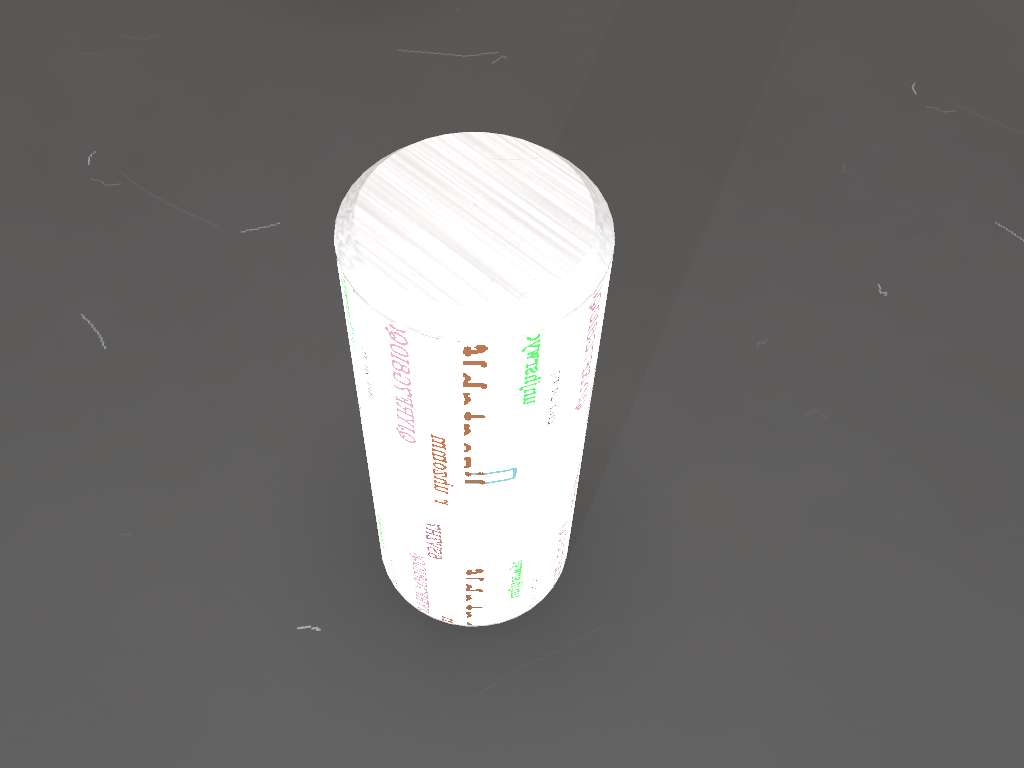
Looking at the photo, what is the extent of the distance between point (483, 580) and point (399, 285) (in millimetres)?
103

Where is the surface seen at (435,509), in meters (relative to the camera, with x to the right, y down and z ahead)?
(-0.017, 0.028, 0.242)

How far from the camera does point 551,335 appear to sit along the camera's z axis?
0.641 feet

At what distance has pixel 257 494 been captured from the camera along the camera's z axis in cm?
31.8

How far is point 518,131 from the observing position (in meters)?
0.413

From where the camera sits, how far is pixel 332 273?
36.9 cm

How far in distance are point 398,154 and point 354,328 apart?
35 mm

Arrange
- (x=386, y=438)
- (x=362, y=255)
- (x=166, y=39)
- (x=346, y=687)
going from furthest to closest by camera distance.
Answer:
(x=166, y=39) → (x=346, y=687) → (x=386, y=438) → (x=362, y=255)

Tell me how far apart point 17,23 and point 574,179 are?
33.6cm

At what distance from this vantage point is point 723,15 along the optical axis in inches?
18.08

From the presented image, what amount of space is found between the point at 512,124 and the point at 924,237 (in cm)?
15.7

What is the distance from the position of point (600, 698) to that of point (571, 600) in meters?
0.029

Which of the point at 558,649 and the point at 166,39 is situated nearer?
the point at 558,649

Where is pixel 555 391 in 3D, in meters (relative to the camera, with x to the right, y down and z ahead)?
(0.009, 0.001, 0.212)

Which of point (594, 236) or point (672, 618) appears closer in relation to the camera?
point (594, 236)

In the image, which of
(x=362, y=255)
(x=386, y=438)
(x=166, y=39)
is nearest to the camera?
(x=362, y=255)

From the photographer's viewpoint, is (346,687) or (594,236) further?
(346,687)

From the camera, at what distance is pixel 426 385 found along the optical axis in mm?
203

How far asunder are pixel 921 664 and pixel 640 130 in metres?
0.221

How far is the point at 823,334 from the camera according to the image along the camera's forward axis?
0.359 meters

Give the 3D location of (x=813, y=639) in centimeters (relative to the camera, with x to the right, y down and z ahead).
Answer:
(8.3, 7.0, 29.7)

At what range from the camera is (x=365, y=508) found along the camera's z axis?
31.6cm

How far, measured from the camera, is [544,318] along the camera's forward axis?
19.1cm
